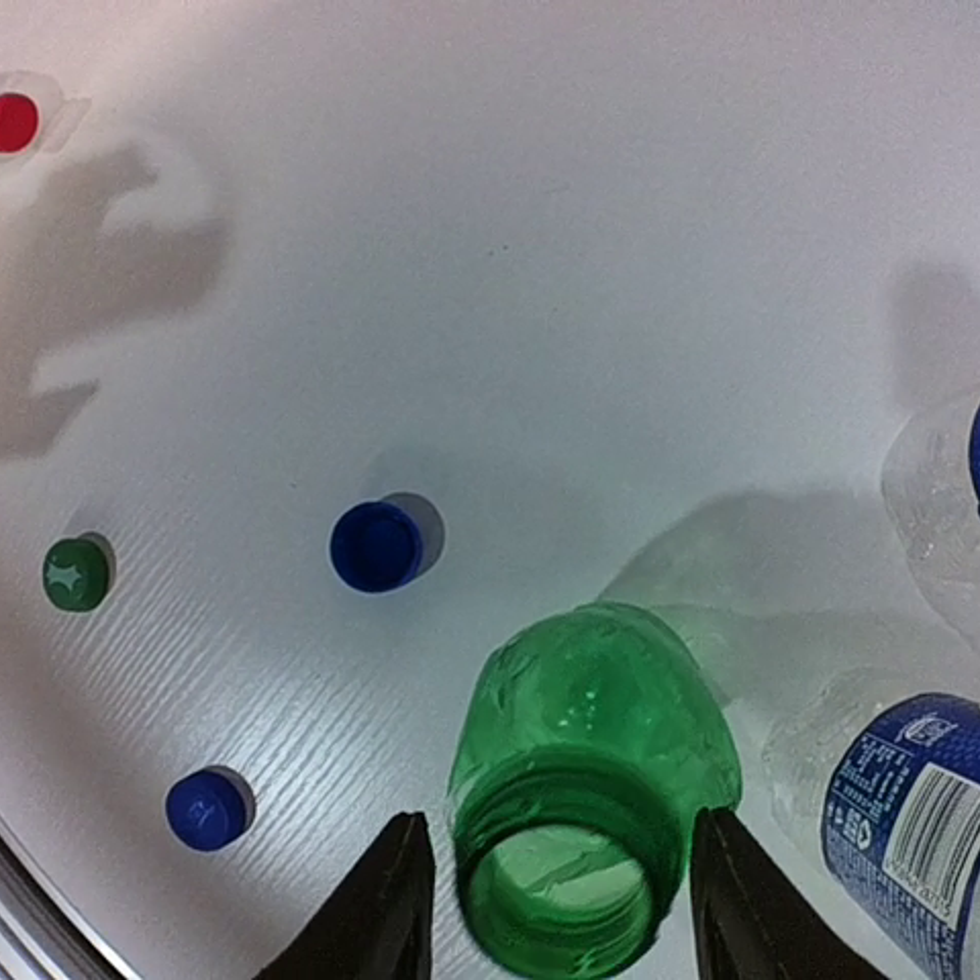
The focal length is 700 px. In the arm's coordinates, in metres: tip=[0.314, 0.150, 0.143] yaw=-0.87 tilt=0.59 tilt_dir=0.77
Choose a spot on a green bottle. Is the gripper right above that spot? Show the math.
Green bottle: at (597, 746)
Spot straight below the gripper: (560, 846)
Offset right in the picture: about 0.006 m
Offset up in the picture: about 0.015 m
Picture right, in the arm's axes = (cos(yaw), sin(yaw)) = (cos(-0.87), sin(-0.87)) = (0.645, -0.764)
Picture up, in the arm's axes = (-sin(yaw), cos(yaw)) = (0.764, 0.645)
Move = offset right * picture right + offset up * picture up = 0.006 * (0.645, -0.764) + 0.015 * (0.764, 0.645) = (0.015, 0.005) m
Target = tip + move = (0.314, 0.150) + (0.015, 0.005) = (0.329, 0.155) m
Distance to move = sqrt(0.015^2 + 0.005^2) = 0.016 m
Lined up (within 0.02 m)? 0.016 < 0.02, so yes
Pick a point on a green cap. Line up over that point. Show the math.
Green cap: at (74, 572)
Spot straight below the gripper: (560, 846)
Offset right in the picture: about -0.195 m
Offset up in the picture: about 0.044 m
Picture right, in the arm's axes = (cos(yaw), sin(yaw)) = (cos(-0.87), sin(-0.87)) = (0.645, -0.764)
Picture up, in the arm's axes = (-sin(yaw), cos(yaw)) = (0.764, 0.645)
Move = offset right * picture right + offset up * picture up = -0.195 * (0.645, -0.764) + 0.044 * (0.764, 0.645) = (-0.092, 0.177) m
Target = tip + move = (0.314, 0.150) + (-0.092, 0.177) = (0.222, 0.327) m
Distance to move = sqrt((-0.092)^2 + 0.177^2) = 0.199 m
Lined up before the move (within 0.02 m)? 0.199 >= 0.02, so no
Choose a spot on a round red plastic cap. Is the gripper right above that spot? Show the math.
Round red plastic cap: at (11, 117)
Spot straight below the gripper: (560, 846)
Offset right in the picture: about -0.273 m
Offset up in the picture: about 0.266 m
Picture right, in the arm's axes = (cos(yaw), sin(yaw)) = (cos(-0.87), sin(-0.87)) = (0.645, -0.764)
Picture up, in the arm's axes = (-sin(yaw), cos(yaw)) = (0.764, 0.645)
Move = offset right * picture right + offset up * picture up = -0.273 * (0.645, -0.764) + 0.266 * (0.764, 0.645) = (0.027, 0.380) m
Target = tip + move = (0.314, 0.150) + (0.027, 0.380) = (0.341, 0.530) m
Distance to move = sqrt(0.027^2 + 0.380^2) = 0.381 m
Lined up (within 0.02 m)? 0.381 >= 0.02, so no
